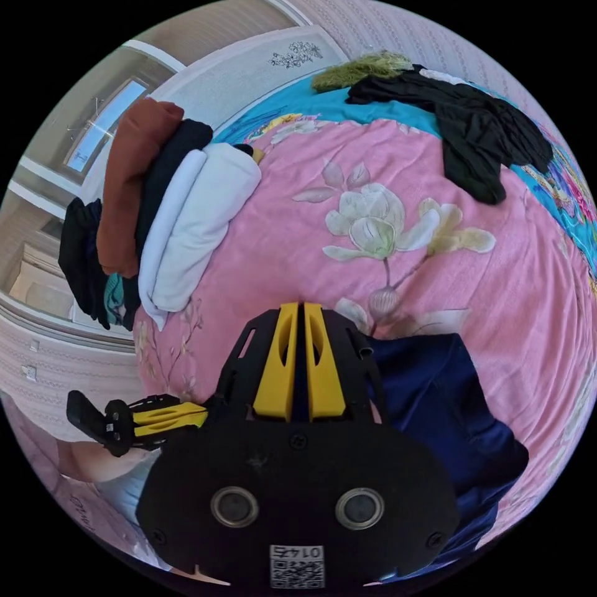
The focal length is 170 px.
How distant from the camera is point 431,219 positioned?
12.0 cm

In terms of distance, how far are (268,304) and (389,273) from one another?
0.397ft

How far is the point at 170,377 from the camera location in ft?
0.780

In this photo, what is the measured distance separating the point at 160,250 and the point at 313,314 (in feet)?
0.783

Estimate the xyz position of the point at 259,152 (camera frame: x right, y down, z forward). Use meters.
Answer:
(-0.086, -0.321, 0.276)

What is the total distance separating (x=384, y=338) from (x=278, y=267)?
0.127 m

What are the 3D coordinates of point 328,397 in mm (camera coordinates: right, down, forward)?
(11, 36, 62)

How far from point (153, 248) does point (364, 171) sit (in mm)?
291

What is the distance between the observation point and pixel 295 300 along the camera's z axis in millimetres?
170

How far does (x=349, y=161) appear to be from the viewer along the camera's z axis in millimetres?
169

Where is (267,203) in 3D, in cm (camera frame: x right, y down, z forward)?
(-4.5, -14.0, 21.6)

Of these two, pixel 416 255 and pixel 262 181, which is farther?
pixel 262 181

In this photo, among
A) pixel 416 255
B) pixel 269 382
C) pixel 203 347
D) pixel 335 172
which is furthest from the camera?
pixel 203 347

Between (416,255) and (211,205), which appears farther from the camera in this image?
(211,205)

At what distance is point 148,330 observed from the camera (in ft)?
1.034

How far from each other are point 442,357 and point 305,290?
12.9 centimetres

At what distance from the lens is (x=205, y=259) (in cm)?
24.0

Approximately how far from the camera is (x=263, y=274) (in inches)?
7.62

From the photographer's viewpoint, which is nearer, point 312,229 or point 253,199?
point 312,229

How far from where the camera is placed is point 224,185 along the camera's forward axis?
0.192m

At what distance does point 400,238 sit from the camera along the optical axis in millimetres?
133

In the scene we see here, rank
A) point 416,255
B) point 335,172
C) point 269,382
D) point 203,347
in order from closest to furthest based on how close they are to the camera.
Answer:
point 269,382
point 416,255
point 335,172
point 203,347
